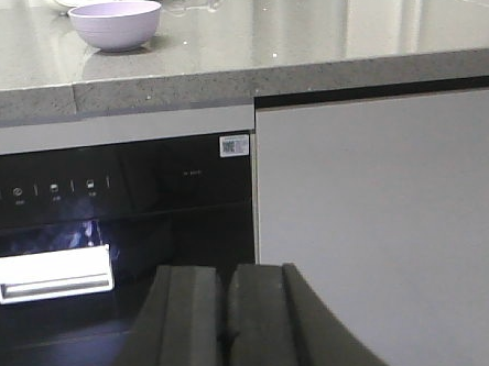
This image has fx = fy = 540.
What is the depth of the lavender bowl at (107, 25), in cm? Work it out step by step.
Actual size ≈ 11.6 cm
Opposite edges: (73, 25), (156, 25)
Size in pixels = 156 − 73 = 83 px
Distance = focal length × actual size / size in pixels = 540 × 11.6 / 83 = 75.5 cm
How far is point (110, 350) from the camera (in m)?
0.860
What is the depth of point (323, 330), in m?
0.089
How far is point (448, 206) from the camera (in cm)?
83.0
